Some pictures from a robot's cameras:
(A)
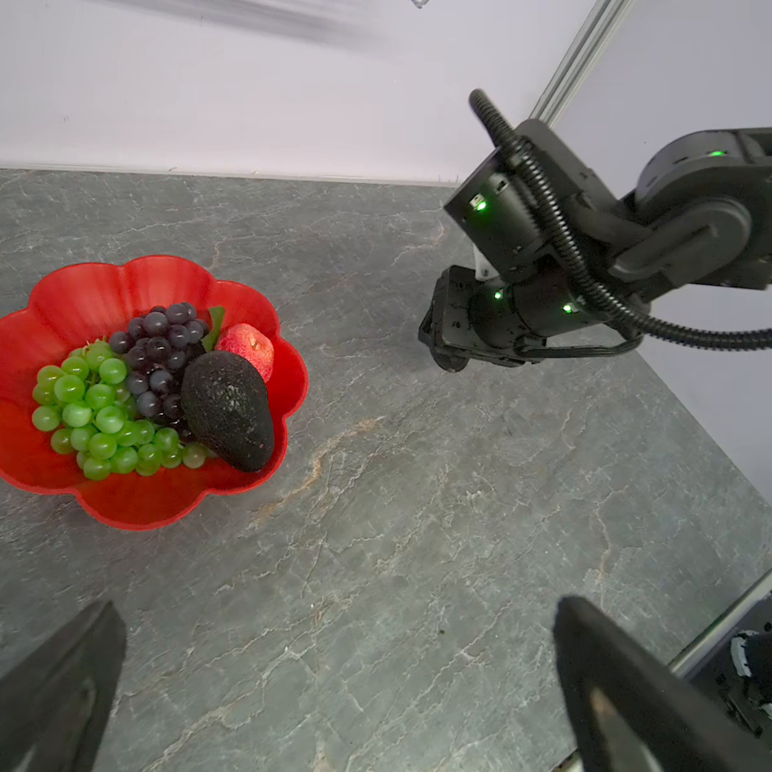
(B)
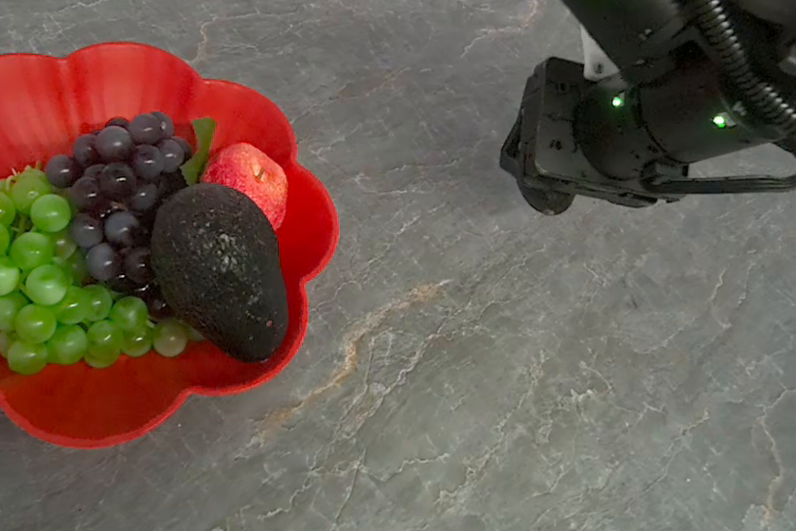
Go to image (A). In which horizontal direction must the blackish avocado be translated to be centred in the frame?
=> right
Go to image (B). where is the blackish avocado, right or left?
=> left
